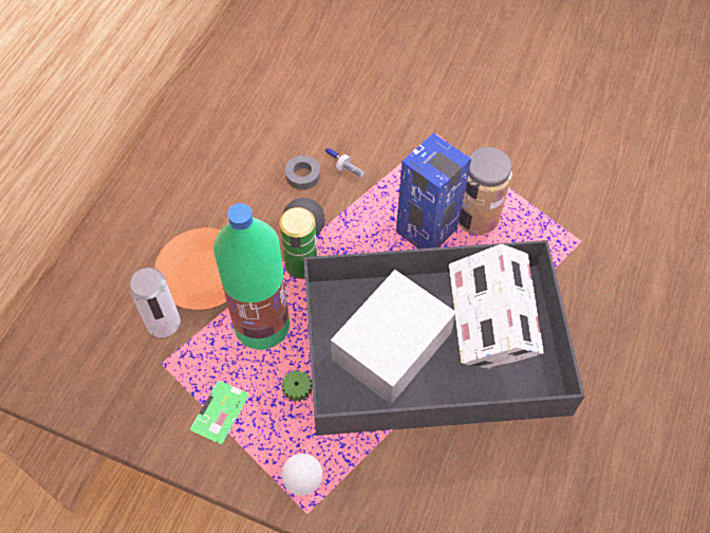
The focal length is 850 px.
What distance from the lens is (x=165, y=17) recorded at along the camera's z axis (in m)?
1.551

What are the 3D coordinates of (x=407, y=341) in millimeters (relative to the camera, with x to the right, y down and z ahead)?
(76, 108, 1236)

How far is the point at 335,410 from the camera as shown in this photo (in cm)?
125.8

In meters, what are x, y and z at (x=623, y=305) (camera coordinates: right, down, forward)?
(0.426, 0.061, 1.354)

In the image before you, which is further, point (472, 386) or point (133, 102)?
point (133, 102)

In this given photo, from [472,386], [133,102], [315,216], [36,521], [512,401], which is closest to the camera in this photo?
[512,401]

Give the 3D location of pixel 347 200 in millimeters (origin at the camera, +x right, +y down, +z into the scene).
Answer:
(-14, -113, 1453)

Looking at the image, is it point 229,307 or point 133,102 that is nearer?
point 229,307

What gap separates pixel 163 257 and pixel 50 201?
0.707 feet

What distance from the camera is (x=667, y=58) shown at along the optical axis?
63.84 inches

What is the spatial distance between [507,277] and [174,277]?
1.741 feet

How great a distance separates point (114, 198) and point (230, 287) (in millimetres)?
413

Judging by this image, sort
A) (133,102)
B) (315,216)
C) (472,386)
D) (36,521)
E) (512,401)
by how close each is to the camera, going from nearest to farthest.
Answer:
(512,401) → (472,386) → (315,216) → (133,102) → (36,521)

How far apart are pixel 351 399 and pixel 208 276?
0.311m

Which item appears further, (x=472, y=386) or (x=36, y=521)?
(x=36, y=521)

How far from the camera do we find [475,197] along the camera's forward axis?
132.5cm

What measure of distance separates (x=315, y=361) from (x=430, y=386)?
0.586 ft

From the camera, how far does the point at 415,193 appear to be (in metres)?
1.287

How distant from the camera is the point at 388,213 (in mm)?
1439

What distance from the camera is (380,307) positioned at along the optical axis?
4.146ft

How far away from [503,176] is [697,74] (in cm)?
56.4

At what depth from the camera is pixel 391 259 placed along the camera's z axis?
1.328 meters

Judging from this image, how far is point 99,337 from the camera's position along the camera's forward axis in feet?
4.328
